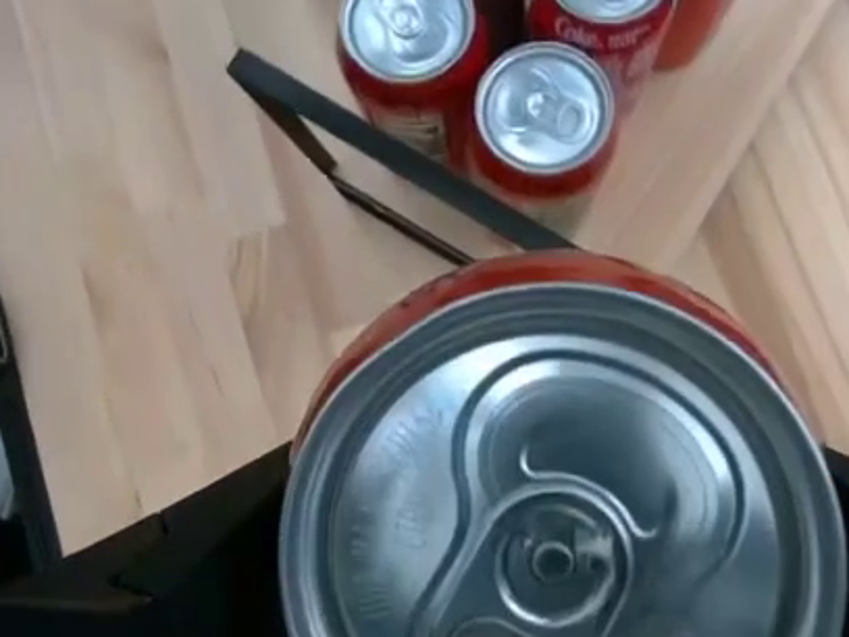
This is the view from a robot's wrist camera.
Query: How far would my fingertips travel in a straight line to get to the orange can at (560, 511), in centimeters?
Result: 3.1 cm
